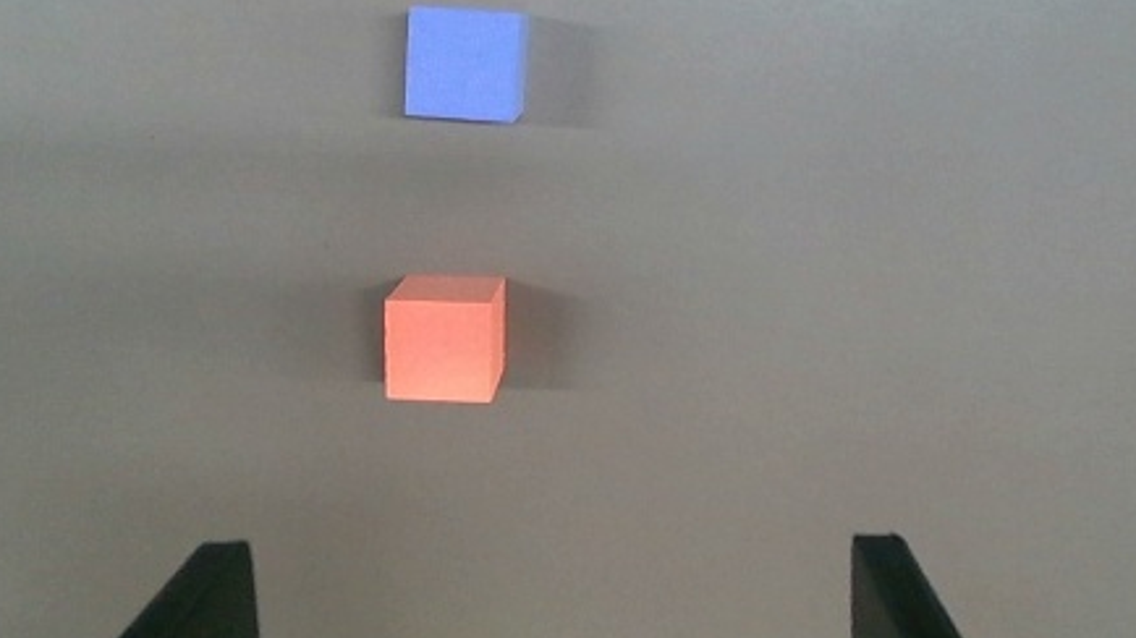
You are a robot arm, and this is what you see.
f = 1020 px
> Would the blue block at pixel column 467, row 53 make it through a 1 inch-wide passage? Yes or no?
no
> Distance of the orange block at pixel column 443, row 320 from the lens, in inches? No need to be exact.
23 inches
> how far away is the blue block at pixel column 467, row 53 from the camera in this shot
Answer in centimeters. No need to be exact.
55 centimeters
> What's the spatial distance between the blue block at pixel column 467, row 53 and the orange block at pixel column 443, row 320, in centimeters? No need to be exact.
15 centimeters
